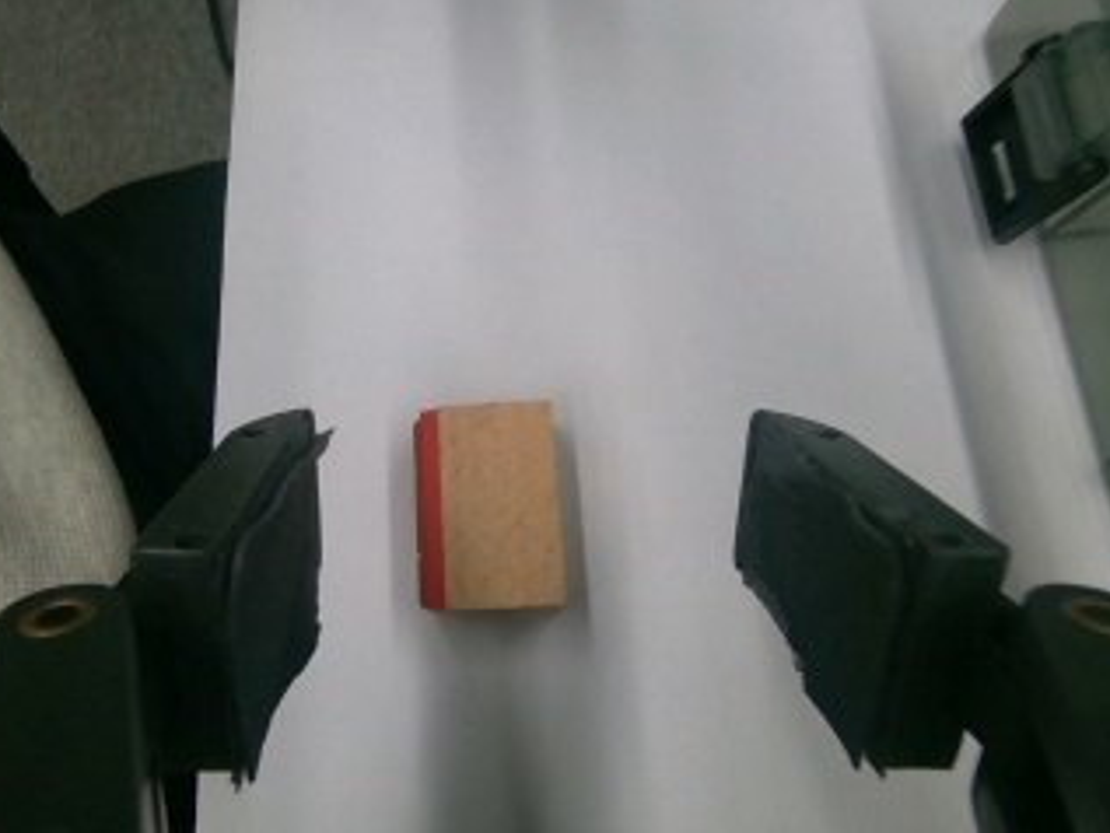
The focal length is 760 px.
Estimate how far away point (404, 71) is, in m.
0.172
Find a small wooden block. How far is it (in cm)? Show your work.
Position in the image: (491, 561)
Edges: (485, 408), (494, 607)
Size in the image = √((494 − 485)² + (607 − 408)²) = 199 px
Real size ≈ 3.4 cm
Distance = focal length × real size / size in the image = 760 × 3.4 / 199 = 13.0 cm
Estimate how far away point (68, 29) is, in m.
1.001
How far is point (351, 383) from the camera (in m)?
0.154
